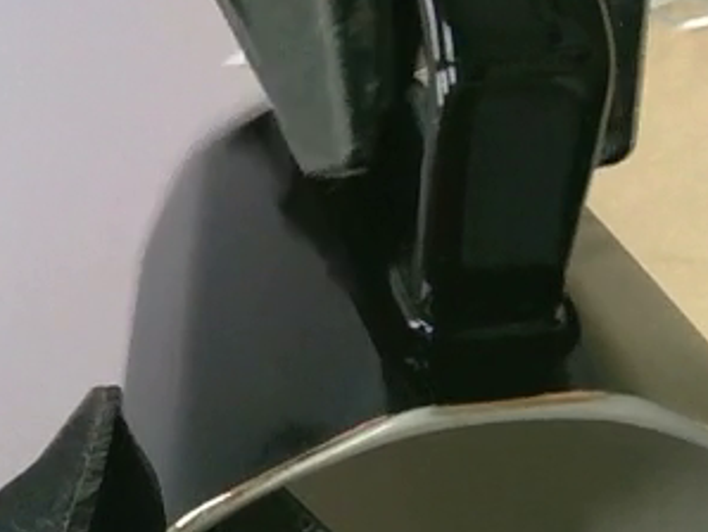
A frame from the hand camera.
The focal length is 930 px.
From the lens, point <526, 184> is about 9.1 cm away.
The distance from the camera to the black wall at <238, 302> is 12.2 cm.
The camera sees point <1, 243> at a depth of 67.8 cm.
The range from the camera to point <60, 328> is 70.2 cm.
The distance between the lens and point <55, 217> is 70.2 cm.
The segment joining point <1, 243> and the black wall at <238, 302> has a length of 61.2 cm.
The Euclidean distance from point <329, 255> to point <60, 328> measures 62.9 cm.
The estimated distance from point <324, 248> to point <55, 217> is 62.7 cm.
